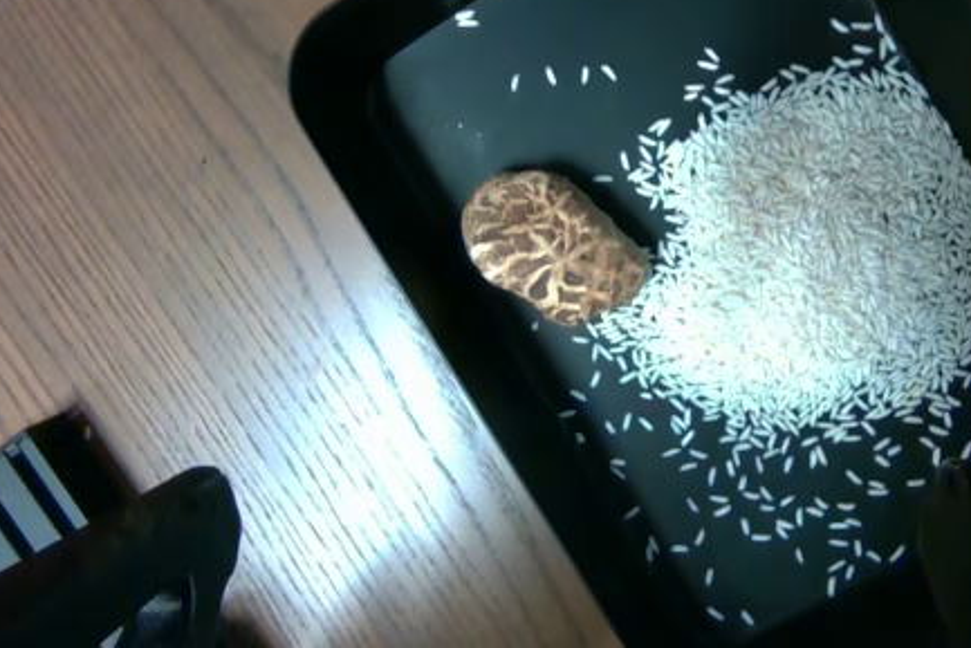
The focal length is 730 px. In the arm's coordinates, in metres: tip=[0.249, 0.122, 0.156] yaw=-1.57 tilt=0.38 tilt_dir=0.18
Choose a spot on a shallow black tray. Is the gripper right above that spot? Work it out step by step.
Shallow black tray: pixel (418, 122)
Going straight down, the gripper lands at: (607, 310)
Error right in the picture ≈ -0.069 m
Error up in the picture ≈ 0.062 m
Picture right, in the arm's axes = (cos(yaw), sin(yaw)) = (cos(-1.57), sin(-1.57)) = (0.001, -1.000)
Picture up, in the arm's axes = (-sin(yaw), cos(yaw)) = (1.000, 0.001)
Move = error right · picture right + error up · picture up = -0.069 · (0.001, -1.000) + 0.062 · (1.000, 0.001) = (0.062, 0.069) m
New position = tip + move = (0.249, 0.122) + (0.062, 0.069) = (0.311, 0.191) m
Distance to move = √(0.062² + 0.069²) = 0.093 m
Lined up (within 0.02 m)? 0.093 ≥ 0.02, so no
